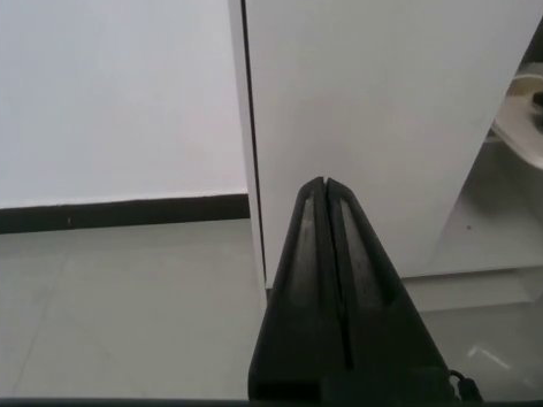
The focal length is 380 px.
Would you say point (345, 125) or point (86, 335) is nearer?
point (345, 125)

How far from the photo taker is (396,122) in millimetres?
379

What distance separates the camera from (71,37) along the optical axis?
1.915 feet

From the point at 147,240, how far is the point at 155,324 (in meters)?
0.192

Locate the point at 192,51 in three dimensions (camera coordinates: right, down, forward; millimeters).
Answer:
(-125, -242, 602)

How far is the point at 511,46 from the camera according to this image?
0.326m

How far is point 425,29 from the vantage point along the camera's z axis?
313mm

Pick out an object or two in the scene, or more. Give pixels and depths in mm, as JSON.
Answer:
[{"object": "floor", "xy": [100, 306], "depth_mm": 740}]

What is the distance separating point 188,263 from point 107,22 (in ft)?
1.500

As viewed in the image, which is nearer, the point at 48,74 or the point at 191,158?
the point at 48,74

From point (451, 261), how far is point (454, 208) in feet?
0.385

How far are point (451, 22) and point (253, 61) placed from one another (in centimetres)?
17.2

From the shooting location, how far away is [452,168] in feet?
1.412

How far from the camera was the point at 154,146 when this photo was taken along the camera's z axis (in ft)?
2.370

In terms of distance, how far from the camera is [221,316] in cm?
72.0

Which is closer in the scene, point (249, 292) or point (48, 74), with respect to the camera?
point (48, 74)

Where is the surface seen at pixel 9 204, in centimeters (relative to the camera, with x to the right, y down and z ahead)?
(-54.1, 0.1, 79.9)

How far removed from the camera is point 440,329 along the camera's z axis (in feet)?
2.284
